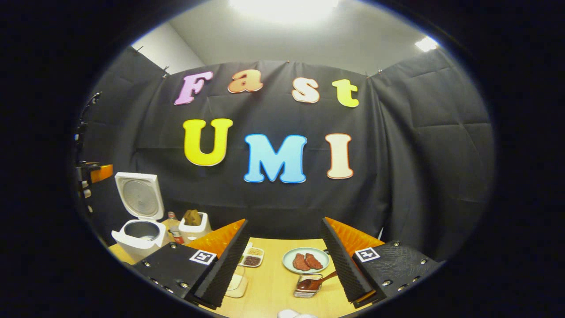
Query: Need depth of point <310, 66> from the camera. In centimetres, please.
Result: Depth: 87.2 centimetres.
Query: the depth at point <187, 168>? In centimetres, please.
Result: The depth is 73.2 centimetres.
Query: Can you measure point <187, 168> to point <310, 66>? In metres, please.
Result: About 1.212 metres apart.
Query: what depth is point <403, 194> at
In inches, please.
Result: Around 22.8 inches.
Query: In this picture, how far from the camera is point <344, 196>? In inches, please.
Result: 30.8 inches.
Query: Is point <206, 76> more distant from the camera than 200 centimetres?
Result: nope
